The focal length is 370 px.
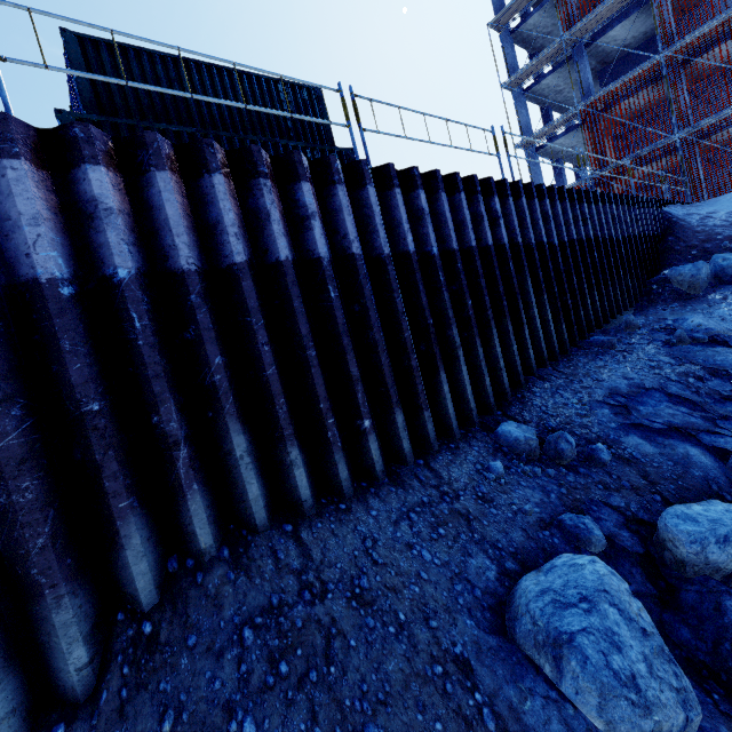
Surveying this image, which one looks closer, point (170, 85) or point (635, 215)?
point (170, 85)

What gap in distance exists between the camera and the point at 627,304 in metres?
10.1

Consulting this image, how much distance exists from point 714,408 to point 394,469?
5.47m

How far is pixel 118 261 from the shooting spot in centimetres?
303

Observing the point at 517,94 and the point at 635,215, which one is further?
the point at 517,94

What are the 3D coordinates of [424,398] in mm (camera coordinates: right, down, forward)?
(807, 446, 5012)

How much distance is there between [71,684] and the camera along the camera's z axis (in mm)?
2621

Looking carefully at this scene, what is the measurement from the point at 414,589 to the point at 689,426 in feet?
16.5

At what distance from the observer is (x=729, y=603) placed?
330 centimetres

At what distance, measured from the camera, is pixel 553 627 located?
8.91 ft

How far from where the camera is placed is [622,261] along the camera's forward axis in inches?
406

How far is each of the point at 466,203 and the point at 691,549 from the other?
210 inches

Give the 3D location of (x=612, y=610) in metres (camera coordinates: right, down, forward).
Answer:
(1.85, 1.83, 2.75)

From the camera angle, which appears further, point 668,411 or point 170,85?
point 170,85

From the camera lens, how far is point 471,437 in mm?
5398

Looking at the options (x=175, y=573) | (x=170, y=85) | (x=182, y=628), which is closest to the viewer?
(x=182, y=628)

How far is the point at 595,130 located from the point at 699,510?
26977 millimetres

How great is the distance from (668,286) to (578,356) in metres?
6.00

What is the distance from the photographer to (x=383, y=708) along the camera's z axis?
2709mm

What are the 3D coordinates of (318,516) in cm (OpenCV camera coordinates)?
(-50, 158, 384)

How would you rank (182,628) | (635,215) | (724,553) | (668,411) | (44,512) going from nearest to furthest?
(44,512) < (182,628) < (724,553) < (668,411) < (635,215)

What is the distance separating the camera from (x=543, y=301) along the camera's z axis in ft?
24.0

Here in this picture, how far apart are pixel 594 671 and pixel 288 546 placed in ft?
8.19
